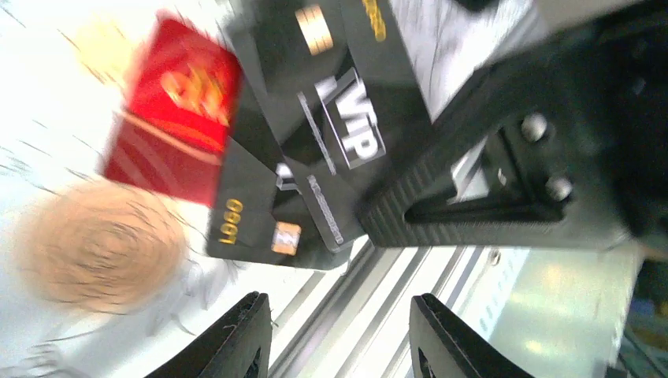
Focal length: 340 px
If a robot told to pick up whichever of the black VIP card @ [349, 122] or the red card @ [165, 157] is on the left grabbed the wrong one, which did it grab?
The black VIP card
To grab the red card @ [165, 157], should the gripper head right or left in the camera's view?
Left
